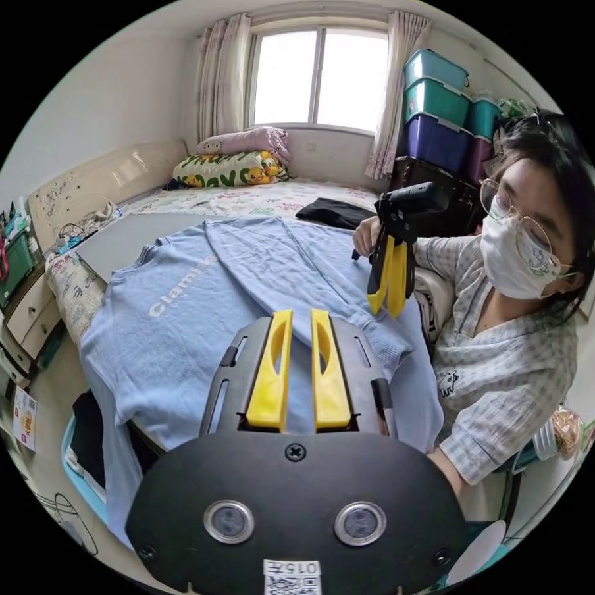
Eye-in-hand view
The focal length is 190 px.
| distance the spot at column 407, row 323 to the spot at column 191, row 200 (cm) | 169.1 |
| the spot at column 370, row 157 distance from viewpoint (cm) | 174.1 |
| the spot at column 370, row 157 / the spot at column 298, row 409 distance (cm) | 252.8 |
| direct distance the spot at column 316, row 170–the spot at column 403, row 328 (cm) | 251.9 |
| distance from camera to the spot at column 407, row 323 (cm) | 36.6 |
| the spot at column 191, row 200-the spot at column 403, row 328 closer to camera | spot at column 403, row 328 |
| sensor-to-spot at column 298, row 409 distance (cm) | 23.1 |
